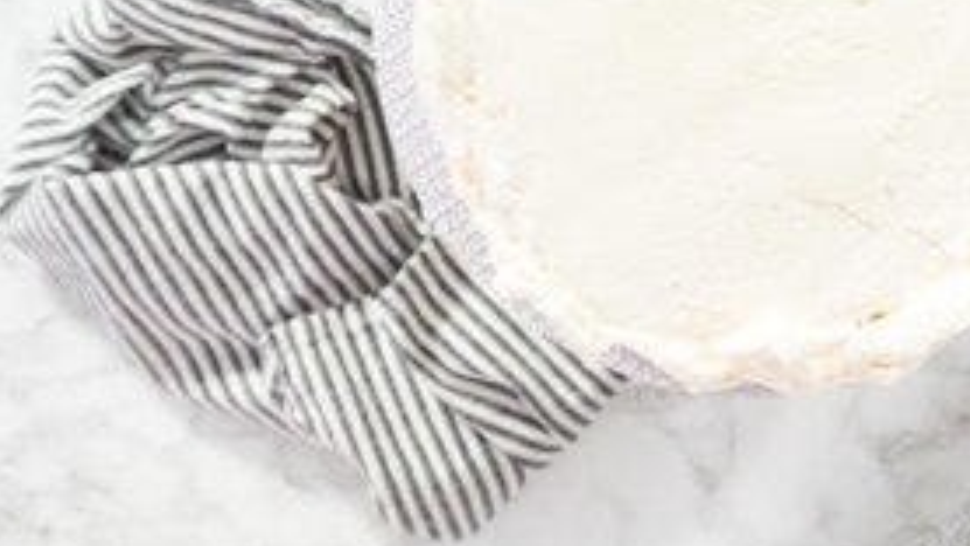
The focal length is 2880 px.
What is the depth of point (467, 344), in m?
1.041
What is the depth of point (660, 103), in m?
0.897
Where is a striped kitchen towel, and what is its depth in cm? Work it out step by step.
Location: (278, 236)
Endpoints: (82, 12), (509, 495)
Size in pixels = √((509 - 82)² + (495 - 12)²) = 645 px
Physical size ≈ 23.3 cm
Depth = focal length × physical size / size in pixels = 2880 × 23.3 / 645 = 104.0 cm
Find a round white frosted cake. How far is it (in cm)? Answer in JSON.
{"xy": [765, 22], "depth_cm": 89.7}
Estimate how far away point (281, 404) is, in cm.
104.6
